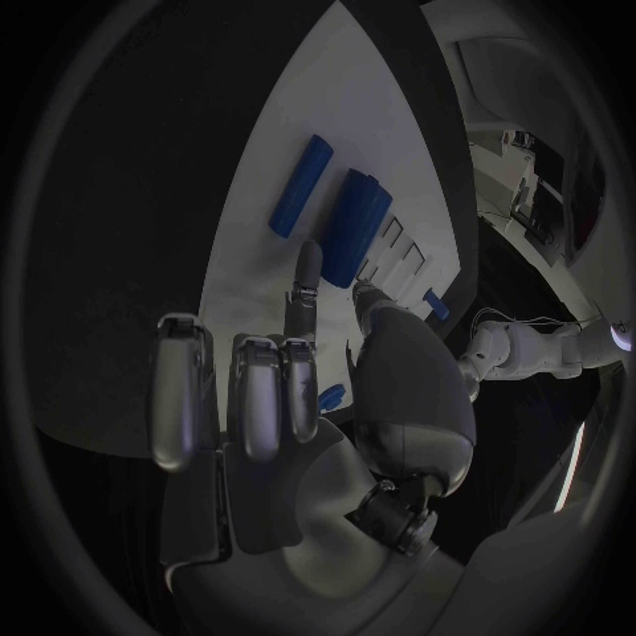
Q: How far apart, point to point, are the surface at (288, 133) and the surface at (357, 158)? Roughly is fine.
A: ~5cm
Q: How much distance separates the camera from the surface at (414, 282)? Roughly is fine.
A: ~22cm
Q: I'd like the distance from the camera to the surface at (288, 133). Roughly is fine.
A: ~8cm
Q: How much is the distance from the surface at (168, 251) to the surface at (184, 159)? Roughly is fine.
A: ~5cm
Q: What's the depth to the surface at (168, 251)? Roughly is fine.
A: ~9cm
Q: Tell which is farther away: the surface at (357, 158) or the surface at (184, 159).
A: the surface at (357, 158)
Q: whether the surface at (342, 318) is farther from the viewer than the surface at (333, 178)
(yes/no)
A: yes
